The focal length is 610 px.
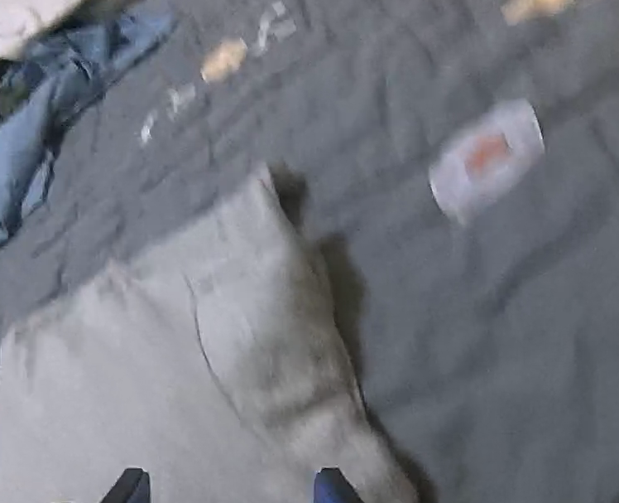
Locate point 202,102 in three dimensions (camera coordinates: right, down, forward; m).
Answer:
(-0.073, -0.106, 0.422)

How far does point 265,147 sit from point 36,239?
0.20 metres

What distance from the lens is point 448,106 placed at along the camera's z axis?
0.926 ft

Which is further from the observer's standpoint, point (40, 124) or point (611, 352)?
point (40, 124)

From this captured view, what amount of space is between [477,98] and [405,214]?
0.237 ft

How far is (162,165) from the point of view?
15.38 inches

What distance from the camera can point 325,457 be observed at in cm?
18.7

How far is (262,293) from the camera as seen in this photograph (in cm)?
23.3

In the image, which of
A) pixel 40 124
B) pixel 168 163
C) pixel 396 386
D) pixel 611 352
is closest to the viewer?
pixel 611 352

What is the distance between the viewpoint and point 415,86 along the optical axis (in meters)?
0.31

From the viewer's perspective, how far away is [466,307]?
0.711 feet

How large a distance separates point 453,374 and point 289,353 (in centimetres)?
5.8

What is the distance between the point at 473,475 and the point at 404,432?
0.03 m

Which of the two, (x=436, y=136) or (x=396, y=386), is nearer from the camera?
(x=396, y=386)

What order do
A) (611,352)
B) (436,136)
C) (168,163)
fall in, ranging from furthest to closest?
(168,163) → (436,136) → (611,352)

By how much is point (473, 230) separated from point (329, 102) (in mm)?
141

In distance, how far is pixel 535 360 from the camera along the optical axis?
7.63 inches

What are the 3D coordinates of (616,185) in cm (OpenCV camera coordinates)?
(11.4, -2.8, 20.9)

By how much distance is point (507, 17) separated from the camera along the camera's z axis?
304 millimetres

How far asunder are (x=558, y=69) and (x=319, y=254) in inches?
5.50

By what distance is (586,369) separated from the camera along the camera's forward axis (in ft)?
0.60

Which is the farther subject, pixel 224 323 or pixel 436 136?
pixel 436 136

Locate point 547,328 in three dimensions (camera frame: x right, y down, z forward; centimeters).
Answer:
(8.1, 2.4, 19.7)
